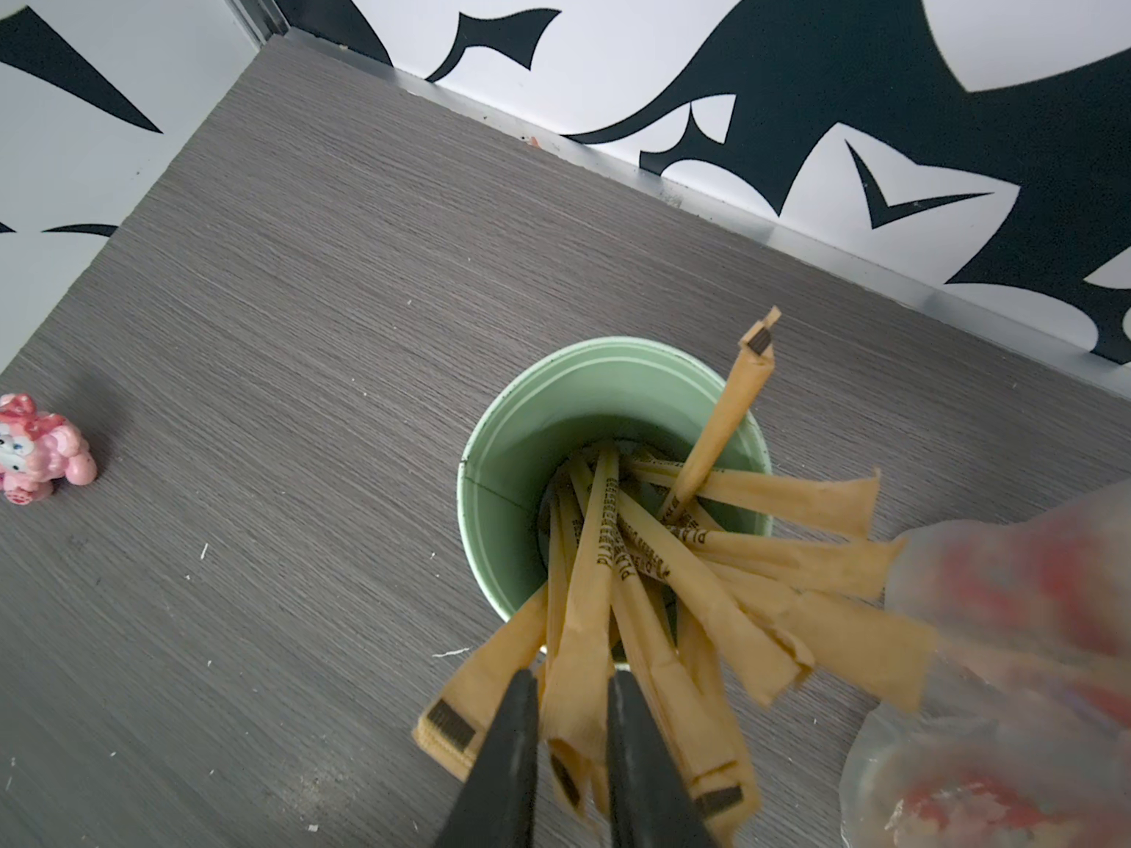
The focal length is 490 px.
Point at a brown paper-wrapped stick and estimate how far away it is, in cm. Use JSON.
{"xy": [452, 727], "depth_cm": 10.8}
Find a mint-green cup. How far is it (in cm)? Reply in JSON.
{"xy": [614, 387], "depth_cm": 20.4}
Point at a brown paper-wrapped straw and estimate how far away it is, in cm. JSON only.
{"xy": [765, 669], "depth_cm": 9.7}
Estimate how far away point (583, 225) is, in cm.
38.0
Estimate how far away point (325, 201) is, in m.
0.41
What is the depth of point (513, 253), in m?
0.38
